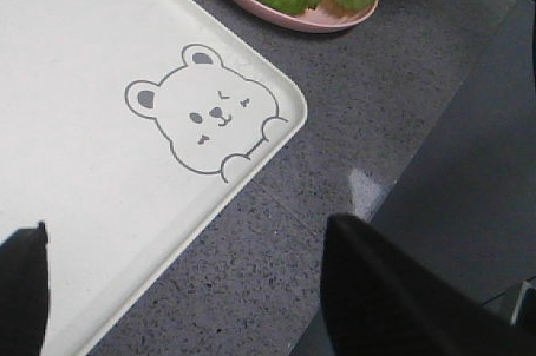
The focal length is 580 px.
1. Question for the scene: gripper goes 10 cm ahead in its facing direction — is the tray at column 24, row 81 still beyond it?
yes
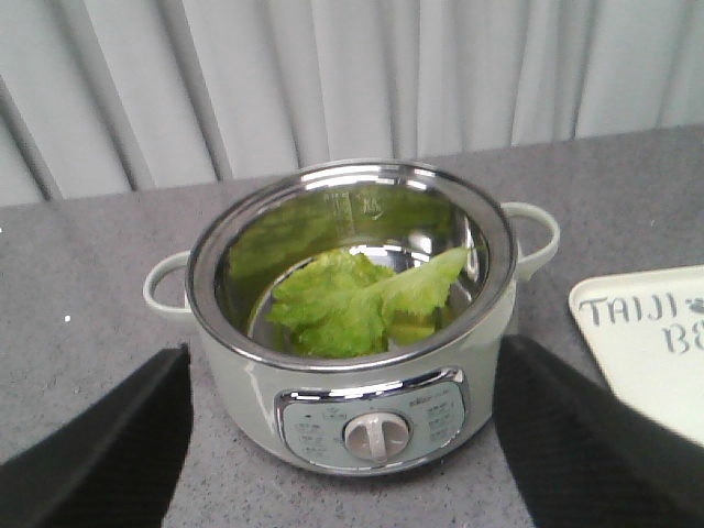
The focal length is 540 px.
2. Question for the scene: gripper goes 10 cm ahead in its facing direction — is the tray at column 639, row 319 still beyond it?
yes
